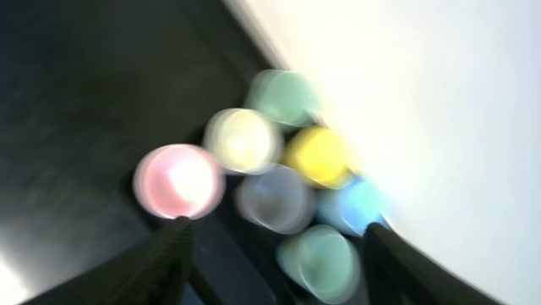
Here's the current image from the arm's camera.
Is the pink cup seen at [180, 180] more distant from the camera than 20 in?
No

Find which of the teal cup seen at [319, 260] and pixel [193, 13] lies farther from the camera.
Pixel [193, 13]

Seen from the camera, which is farther off, pixel [476, 113] or pixel [295, 257]?
Pixel [295, 257]

Find the distance between pixel [341, 275] and pixel [476, 113]. Answer in inches.
8.9 in

Please compute the straight-line distance between the pink cup seen at [180, 180] and the teal cup seen at [319, 260]. Answer in inches.
7.8 in

Give the depth of pixel [341, 275] relative to the camera. Answer in inches.
12.9 in

From the camera, how far is pixel [105, 169]? Answer in inches.
13.2 in

